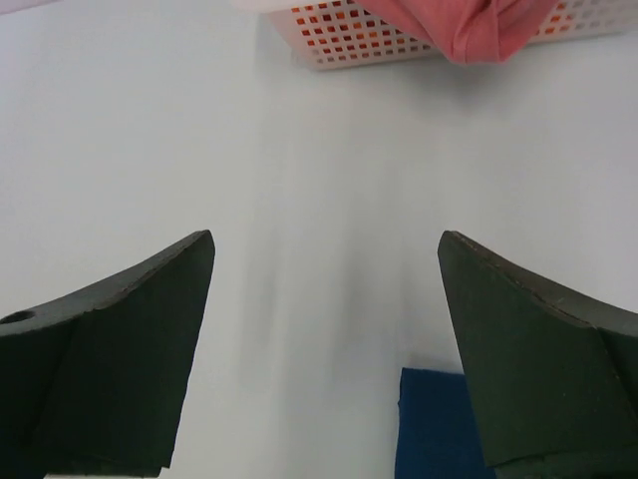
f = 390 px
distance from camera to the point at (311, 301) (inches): 10.3
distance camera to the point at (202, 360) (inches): 10.4
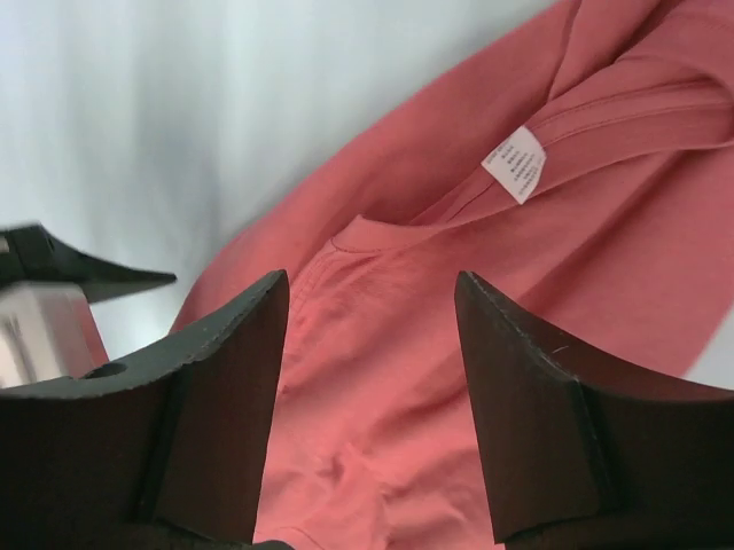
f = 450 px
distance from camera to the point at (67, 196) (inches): 15.1
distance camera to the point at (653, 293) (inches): 8.7
